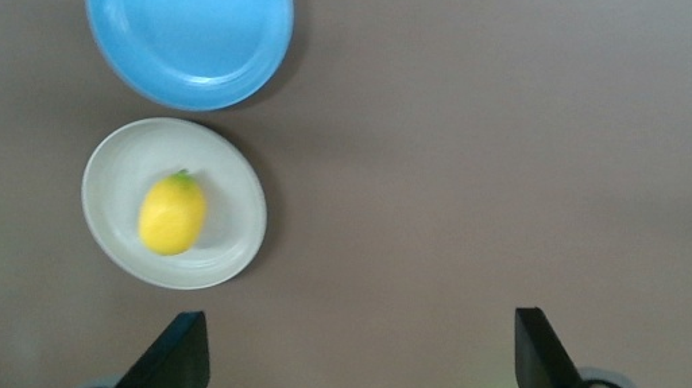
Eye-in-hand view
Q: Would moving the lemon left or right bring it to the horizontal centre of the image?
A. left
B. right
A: B. right
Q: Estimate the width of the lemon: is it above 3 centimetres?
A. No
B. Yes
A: B. Yes
